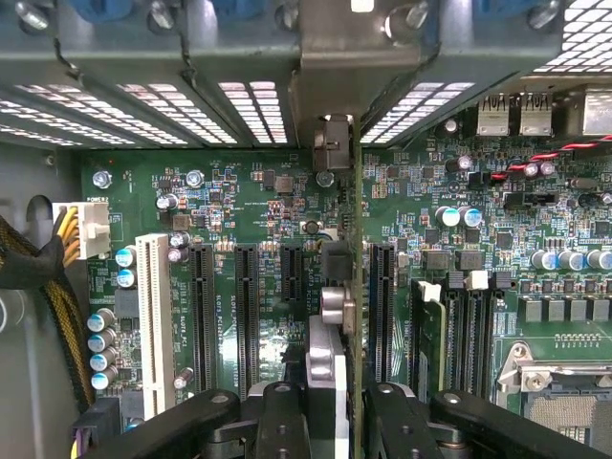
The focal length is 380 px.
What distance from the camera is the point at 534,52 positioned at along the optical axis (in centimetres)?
6.2

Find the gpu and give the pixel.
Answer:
[356,240]

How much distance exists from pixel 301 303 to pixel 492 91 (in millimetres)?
120

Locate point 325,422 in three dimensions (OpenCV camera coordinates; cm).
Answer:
(0.6, 5.3, 10.6)

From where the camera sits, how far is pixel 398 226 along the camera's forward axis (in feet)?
0.57

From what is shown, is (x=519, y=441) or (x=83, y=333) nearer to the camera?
(x=519, y=441)

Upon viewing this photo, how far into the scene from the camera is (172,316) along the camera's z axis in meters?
0.17

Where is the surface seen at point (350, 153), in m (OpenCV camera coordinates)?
(0.013, -0.022, 0.104)

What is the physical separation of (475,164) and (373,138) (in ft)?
0.19

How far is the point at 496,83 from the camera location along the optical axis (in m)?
0.08

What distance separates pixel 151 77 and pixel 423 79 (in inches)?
2.05

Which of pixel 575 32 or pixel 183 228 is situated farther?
pixel 183 228

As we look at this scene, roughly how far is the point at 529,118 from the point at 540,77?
0.080 ft

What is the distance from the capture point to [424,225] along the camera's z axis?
173 mm

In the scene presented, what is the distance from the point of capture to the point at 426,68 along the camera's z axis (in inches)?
2.64

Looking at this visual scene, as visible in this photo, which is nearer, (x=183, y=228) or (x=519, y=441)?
(x=519, y=441)

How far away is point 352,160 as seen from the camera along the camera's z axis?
0.10 m

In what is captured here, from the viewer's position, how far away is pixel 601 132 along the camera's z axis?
14.3 centimetres
